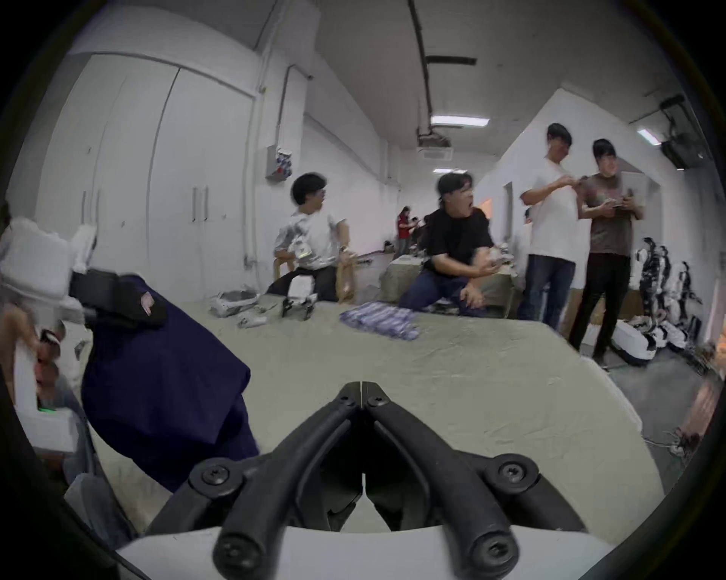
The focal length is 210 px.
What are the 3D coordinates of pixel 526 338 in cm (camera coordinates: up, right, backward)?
(-19.7, 66.8, -69.8)

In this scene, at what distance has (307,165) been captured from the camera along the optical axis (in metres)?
3.832

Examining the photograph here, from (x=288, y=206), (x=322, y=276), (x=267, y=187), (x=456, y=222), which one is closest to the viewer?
(x=456, y=222)

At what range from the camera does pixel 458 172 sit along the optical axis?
1.053 m

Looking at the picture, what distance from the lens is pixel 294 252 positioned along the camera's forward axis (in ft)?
4.466

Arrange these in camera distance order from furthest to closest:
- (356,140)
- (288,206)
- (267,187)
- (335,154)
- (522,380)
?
(356,140) → (335,154) → (288,206) → (267,187) → (522,380)

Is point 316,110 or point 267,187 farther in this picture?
point 316,110

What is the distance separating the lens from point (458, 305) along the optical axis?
117.4 cm

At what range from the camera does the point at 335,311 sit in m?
1.054

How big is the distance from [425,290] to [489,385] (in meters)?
0.812

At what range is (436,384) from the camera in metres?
0.512

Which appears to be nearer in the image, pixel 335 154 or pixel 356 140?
pixel 335 154

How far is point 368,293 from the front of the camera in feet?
10.535

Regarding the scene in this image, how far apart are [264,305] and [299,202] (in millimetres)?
753

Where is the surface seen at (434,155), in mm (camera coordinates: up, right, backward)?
(4022, 2112, -5341)

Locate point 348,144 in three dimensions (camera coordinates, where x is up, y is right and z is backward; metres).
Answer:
(4.262, -0.432, -5.317)

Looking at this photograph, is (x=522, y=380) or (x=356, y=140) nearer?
(x=522, y=380)

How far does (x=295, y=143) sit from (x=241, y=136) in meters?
0.981

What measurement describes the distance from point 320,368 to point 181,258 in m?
1.479

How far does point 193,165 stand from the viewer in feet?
3.761

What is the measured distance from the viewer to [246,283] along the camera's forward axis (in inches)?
76.87

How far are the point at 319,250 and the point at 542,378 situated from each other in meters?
1.449

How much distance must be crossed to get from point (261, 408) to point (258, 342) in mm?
346
